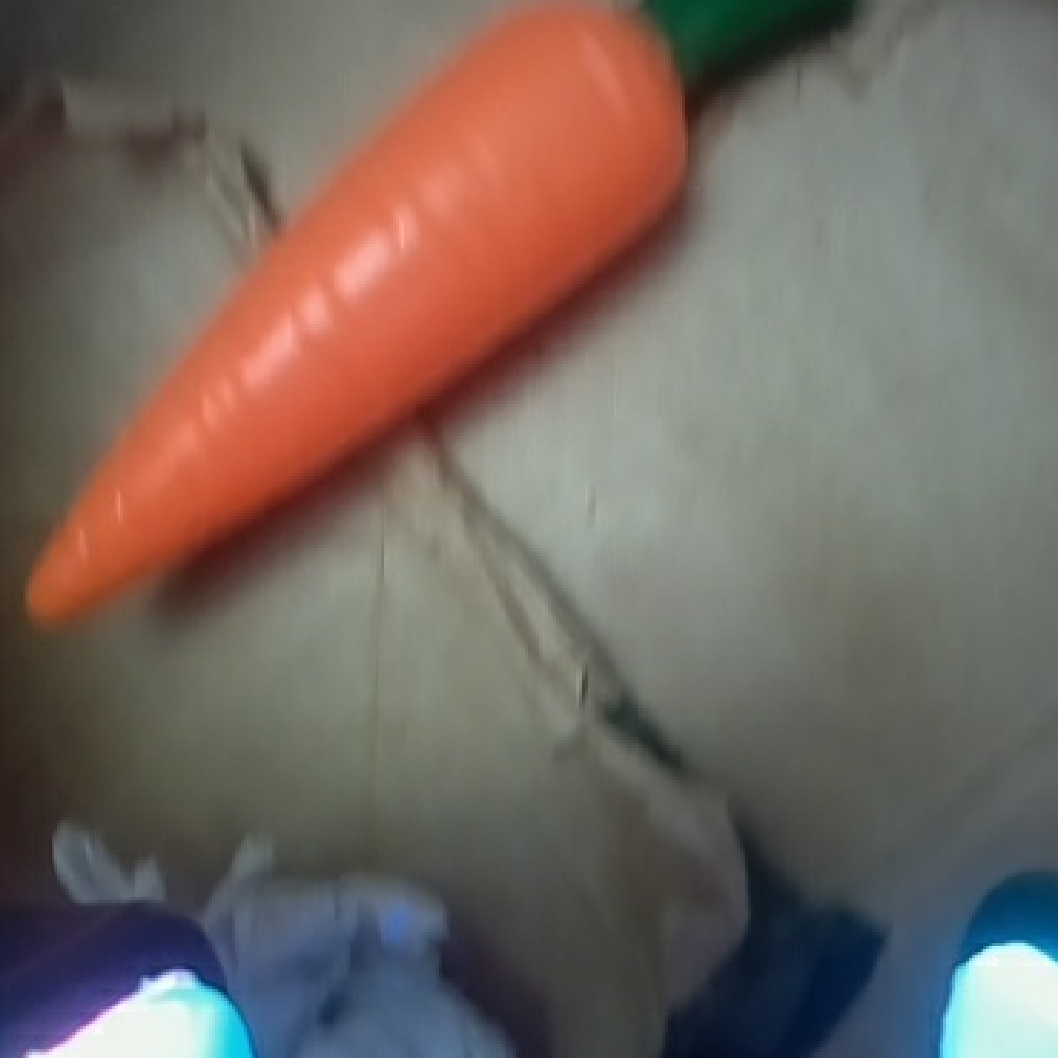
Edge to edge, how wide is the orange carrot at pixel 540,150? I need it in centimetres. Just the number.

2.4

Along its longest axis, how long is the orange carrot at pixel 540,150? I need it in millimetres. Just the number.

104

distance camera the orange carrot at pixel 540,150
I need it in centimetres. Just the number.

10.2

